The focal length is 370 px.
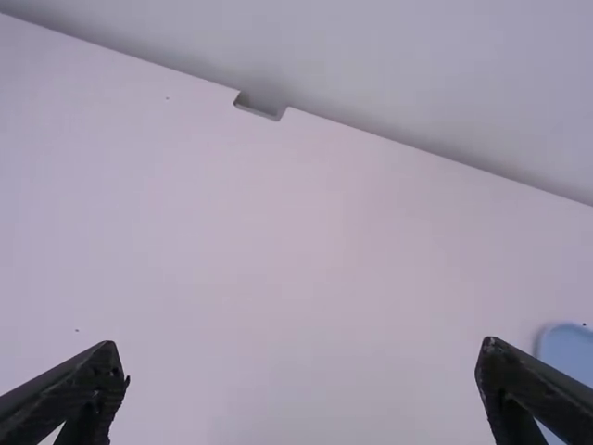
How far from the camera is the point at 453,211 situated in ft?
1.36

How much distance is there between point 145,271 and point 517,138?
441mm

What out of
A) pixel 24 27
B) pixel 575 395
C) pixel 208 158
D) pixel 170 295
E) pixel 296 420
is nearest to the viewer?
pixel 575 395

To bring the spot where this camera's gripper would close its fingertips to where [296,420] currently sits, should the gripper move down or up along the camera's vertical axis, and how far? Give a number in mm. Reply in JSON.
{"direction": "down", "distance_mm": 122}

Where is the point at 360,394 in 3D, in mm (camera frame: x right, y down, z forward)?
(54, 142, 307)

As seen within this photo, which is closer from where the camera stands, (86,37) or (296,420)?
(296,420)

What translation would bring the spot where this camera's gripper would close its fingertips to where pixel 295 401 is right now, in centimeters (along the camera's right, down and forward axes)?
(-0.3, 11.0, 20.4)

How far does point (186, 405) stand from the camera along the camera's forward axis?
11.41 inches

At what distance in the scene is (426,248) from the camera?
386 mm

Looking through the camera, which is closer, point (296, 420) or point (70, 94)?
point (296, 420)

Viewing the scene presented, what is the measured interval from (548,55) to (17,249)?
1.780 feet

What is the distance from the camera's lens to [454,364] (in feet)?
1.07

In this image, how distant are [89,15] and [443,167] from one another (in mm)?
513

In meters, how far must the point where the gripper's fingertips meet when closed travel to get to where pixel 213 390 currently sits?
0.24

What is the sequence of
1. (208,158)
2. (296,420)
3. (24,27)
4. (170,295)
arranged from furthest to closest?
(24,27) > (208,158) > (170,295) > (296,420)

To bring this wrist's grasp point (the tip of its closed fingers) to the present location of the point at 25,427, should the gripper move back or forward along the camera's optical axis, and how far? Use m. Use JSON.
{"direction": "back", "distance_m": 0.031}

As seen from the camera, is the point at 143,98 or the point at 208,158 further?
the point at 143,98

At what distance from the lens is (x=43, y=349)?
0.982ft

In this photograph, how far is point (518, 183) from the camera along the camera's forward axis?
1.469 ft

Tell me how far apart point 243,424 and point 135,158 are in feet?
0.97

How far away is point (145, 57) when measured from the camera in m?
0.52

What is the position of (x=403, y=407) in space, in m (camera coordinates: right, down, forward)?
(0.090, 0.153, 0.305)

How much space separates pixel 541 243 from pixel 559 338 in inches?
4.31

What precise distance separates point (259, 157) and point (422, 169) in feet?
0.65

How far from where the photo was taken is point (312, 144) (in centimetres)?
44.3

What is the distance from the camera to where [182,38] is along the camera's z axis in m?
0.47

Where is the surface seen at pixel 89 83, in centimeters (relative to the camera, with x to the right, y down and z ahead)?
(-26.4, -18.1, 45.6)
